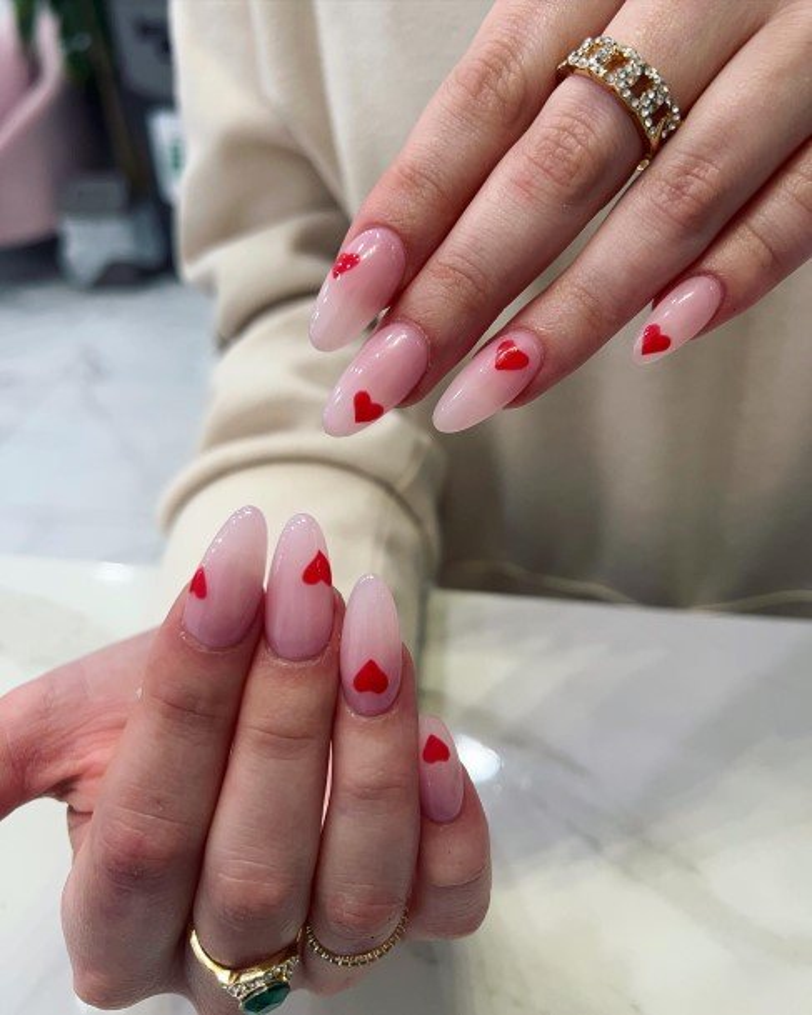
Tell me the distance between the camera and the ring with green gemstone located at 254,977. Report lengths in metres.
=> 0.234 m
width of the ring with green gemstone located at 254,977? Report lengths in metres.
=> 0.016 m
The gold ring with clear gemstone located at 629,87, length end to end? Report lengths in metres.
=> 0.022 m
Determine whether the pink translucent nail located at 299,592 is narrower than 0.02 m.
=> yes
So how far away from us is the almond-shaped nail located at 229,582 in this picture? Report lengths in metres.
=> 0.219 m
